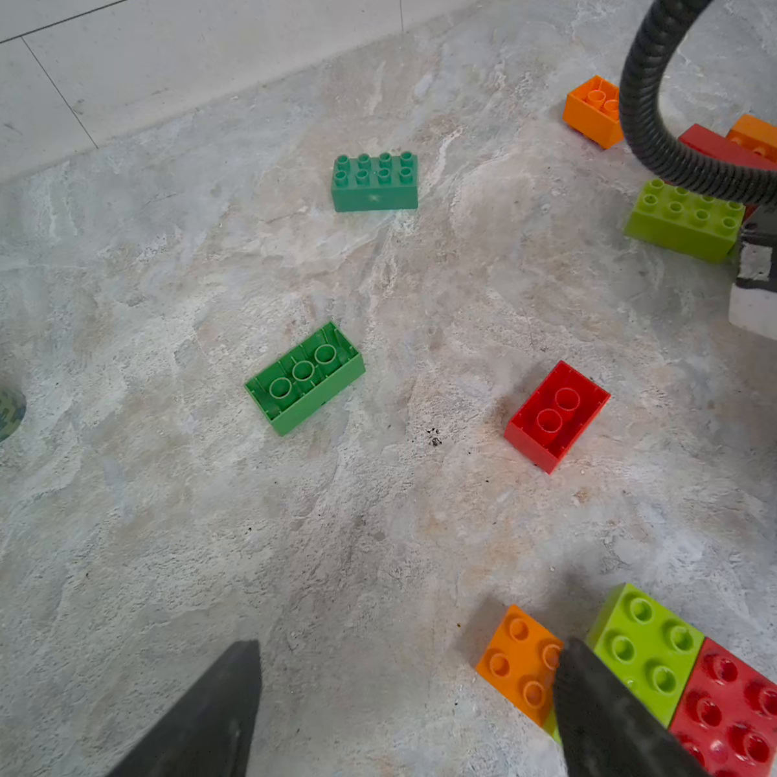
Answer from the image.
Relative to the hand, does the dark green brick located at (375, 182) fall on the left or right? Left
The red brick located at (735, 712) — how much sideways and how much up or down to line up? Right by 118 millimetres, down by 74 millimetres
Could you tell me the side and height adjustment to line the gripper up with the small orange brick located at (520, 662)? Right by 47 millimetres, down by 84 millimetres
For alignment with the green brick likewise inverted located at (304, 377), would you move the gripper left or right? Left
To center the gripper on the lime-green brick located at (647, 645), go left or right? Right
How much should the hand move up or down, in its own frame, to line up with the dark green brick located at (375, 182)? Up by 82 millimetres
How far away along the pointing direction is the red brick located at (735, 712) from the gripper fingertips? Roughly 30 millimetres
